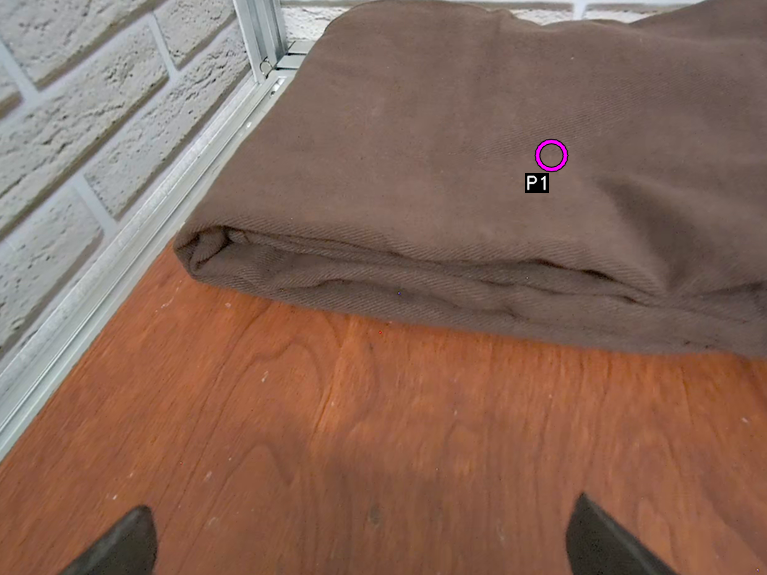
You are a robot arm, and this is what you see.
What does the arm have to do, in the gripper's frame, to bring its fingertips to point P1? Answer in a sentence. The three-part move needed to put the fingertips on point P1 is 10.3 cm right, 4.4 cm up and 16.5 cm forward.
